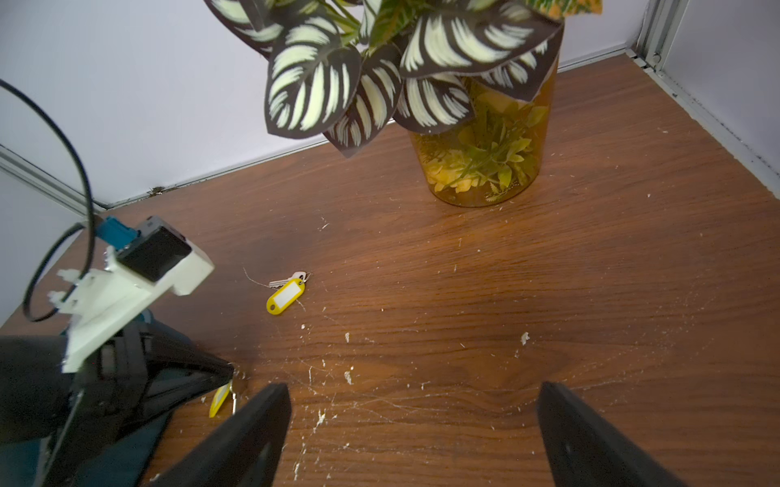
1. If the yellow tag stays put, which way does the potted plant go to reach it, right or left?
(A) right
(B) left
(B) left
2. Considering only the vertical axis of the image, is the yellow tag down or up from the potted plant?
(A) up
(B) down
(B) down
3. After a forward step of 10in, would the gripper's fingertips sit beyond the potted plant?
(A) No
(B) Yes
(B) Yes
